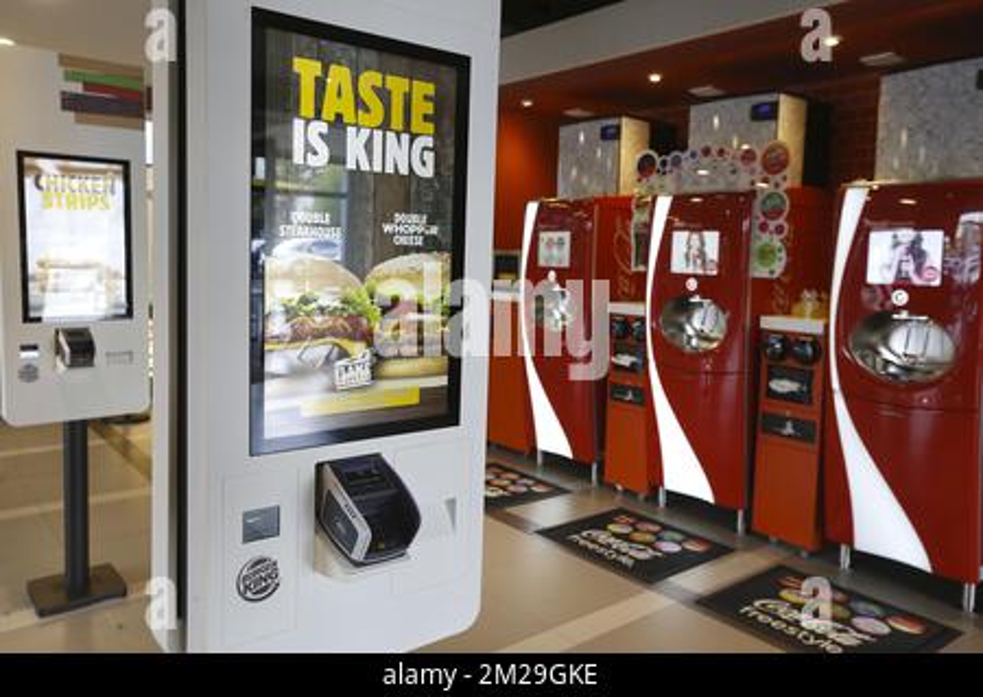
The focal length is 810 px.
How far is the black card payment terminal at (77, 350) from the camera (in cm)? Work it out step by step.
Opposite edges: (75, 327), (75, 368)
Actual size ≈ 16.5 cm
Size in pixels = 368 - 327 = 41 px
Depth = focal length · actual size / size in pixels = 810 · 16.5 / 41 = 326.0 cm
